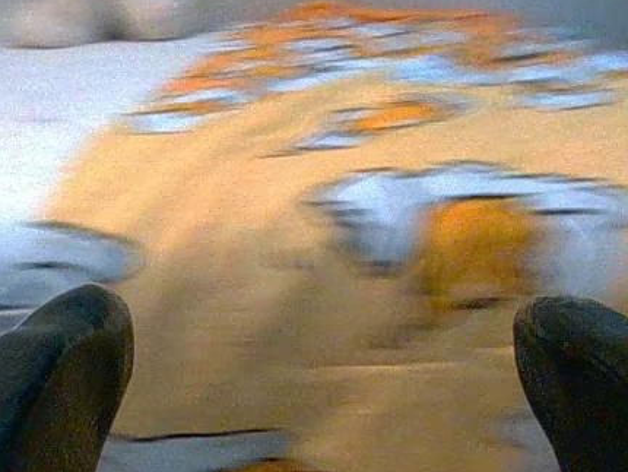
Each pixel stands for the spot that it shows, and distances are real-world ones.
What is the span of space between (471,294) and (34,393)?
19.78 inches

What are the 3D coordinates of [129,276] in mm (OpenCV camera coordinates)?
(-170, 38, 530)

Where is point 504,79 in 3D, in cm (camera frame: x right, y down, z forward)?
(27.3, -22.4, 87.3)

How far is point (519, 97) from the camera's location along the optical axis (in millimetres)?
797

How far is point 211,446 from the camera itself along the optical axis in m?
0.574

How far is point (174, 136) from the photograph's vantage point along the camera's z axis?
26.26 inches

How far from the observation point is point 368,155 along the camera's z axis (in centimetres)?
60.3

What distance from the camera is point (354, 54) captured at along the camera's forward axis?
41.45 inches

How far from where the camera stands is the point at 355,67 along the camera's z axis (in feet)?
3.141

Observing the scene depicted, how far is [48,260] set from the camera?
21.21 inches

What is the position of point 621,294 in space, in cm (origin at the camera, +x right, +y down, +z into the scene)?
(27.1, 5.2, 53.4)

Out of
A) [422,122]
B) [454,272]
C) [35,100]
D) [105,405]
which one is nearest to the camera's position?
[105,405]

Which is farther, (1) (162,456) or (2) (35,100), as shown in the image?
(2) (35,100)

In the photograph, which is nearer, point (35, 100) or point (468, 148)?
point (468, 148)

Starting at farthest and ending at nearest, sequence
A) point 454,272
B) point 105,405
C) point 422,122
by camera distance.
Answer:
1. point 422,122
2. point 454,272
3. point 105,405

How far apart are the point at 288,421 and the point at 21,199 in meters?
0.349

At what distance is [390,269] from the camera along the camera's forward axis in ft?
1.743

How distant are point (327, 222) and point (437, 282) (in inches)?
4.39

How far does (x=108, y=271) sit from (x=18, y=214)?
0.120 metres

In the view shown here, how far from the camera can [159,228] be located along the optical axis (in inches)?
21.36

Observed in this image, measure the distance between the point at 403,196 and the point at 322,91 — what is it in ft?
1.128

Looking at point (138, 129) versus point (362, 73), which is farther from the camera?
point (362, 73)

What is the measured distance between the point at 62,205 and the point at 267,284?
21.9 cm
